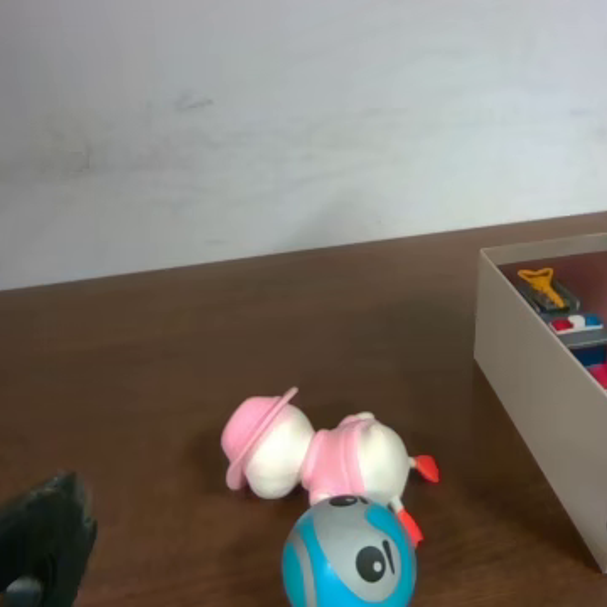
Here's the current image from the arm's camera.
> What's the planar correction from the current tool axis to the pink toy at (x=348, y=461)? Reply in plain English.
In the gripper's frame, pointing the fingers straight at the pink toy at (x=348, y=461) calls for a shift of 0.4 centimeters left and 12.6 centimeters down.
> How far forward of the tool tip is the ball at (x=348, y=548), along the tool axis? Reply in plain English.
The forward distance from the fingertips along the tool axis to the ball at (x=348, y=548) is 8.3 centimeters.
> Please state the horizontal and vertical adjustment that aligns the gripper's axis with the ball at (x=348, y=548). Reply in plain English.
Before approaching the ball at (x=348, y=548), the arm must first move 0.3 centimeters left and 11.3 centimeters down.
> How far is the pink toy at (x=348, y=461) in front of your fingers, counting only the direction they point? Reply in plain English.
Moving straight along its axis, the tool tip reaches the level of the pink toy at (x=348, y=461) after 14.9 centimeters.
